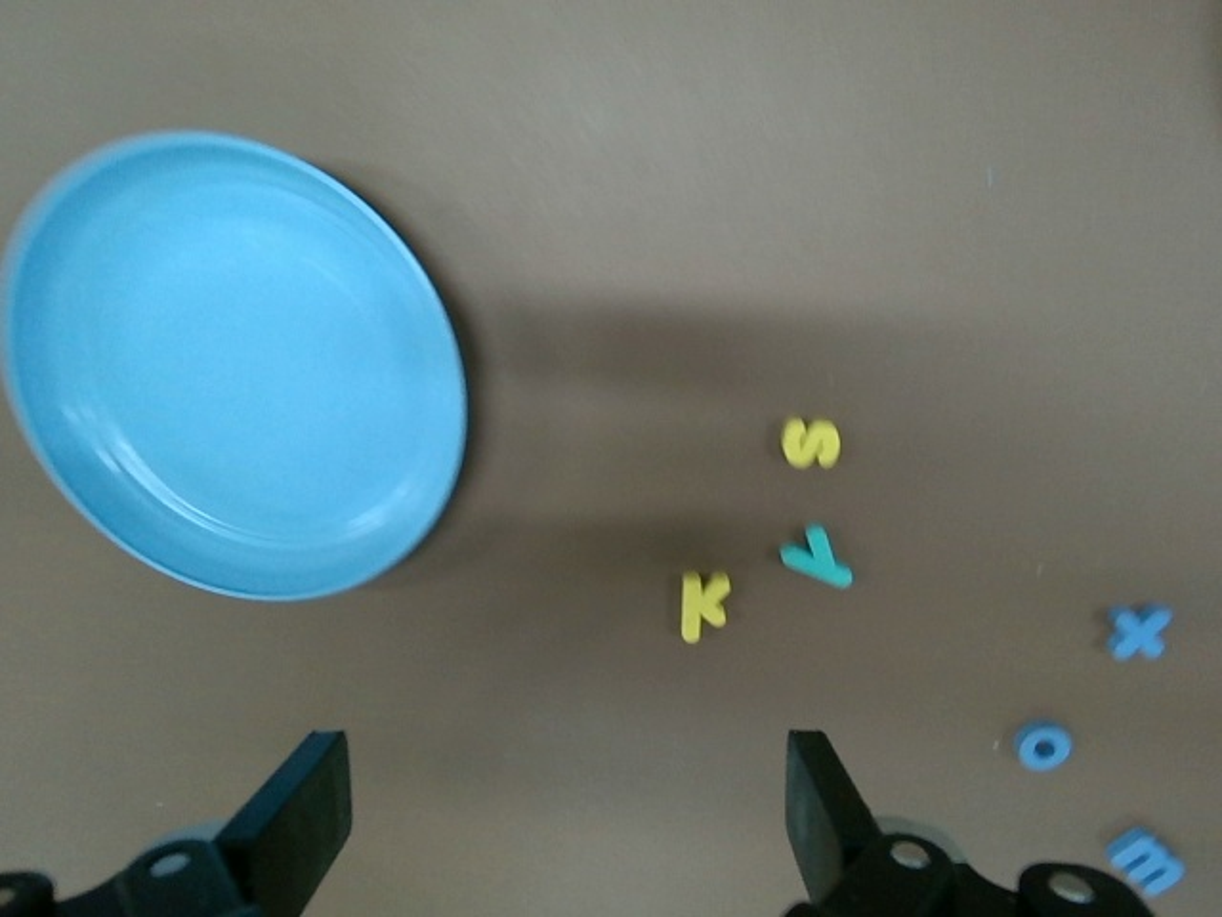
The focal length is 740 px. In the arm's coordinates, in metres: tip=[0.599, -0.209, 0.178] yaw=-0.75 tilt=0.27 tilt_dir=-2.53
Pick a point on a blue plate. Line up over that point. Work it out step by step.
Blue plate: at (235, 367)
Spot straight below the gripper: (616, 462)
Gap right in the picture: about -0.167 m
Gap up in the picture: about 0.046 m
Picture right, in the arm's axes = (cos(yaw), sin(yaw)) = (cos(-0.75), sin(-0.75)) = (0.732, -0.682)
Picture up, in the arm's axes = (-sin(yaw), cos(yaw)) = (0.682, 0.732)
Move = gap right * picture right + gap up * picture up = -0.167 * (0.732, -0.682) + 0.046 * (0.682, 0.732) = (-0.091, 0.148) m
Target = tip + move = (0.599, -0.209) + (-0.091, 0.148) = (0.508, -0.061) m
Length of the move = sqrt((-0.091)^2 + 0.148^2) = 0.174 m
Lined up before the move (within 0.02 m)? 0.174 >= 0.02, so no
